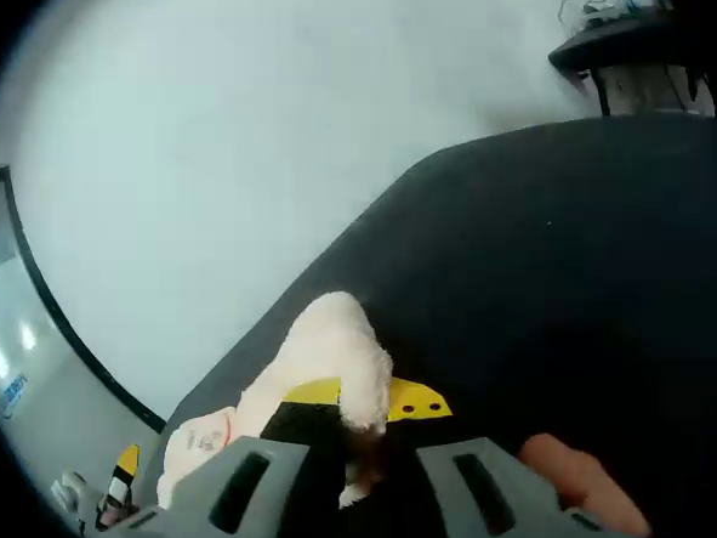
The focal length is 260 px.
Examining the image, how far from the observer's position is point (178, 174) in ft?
1.469

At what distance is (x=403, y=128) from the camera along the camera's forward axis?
50.7cm

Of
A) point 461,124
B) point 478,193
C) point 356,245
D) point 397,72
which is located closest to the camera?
point 478,193

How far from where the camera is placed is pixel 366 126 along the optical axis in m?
0.495

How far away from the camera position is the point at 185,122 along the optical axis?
0.408 metres

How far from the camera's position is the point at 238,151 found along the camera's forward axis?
463 mm

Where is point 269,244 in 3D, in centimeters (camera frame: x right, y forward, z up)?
(-19.7, 54.4, 5.3)

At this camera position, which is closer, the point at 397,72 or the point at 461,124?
the point at 397,72

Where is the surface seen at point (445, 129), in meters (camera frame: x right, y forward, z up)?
(0.207, 0.522, 0.335)

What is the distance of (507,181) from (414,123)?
1.326 ft

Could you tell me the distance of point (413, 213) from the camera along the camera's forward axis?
1.016 feet

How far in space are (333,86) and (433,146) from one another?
0.270m

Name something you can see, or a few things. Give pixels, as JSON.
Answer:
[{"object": "towel", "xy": [328, 363]}]

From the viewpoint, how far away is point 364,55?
1.405ft

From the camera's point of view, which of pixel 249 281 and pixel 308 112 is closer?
pixel 308 112

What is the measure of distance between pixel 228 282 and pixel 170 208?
23.2 centimetres

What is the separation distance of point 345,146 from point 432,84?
0.272 metres

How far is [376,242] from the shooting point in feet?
1.101
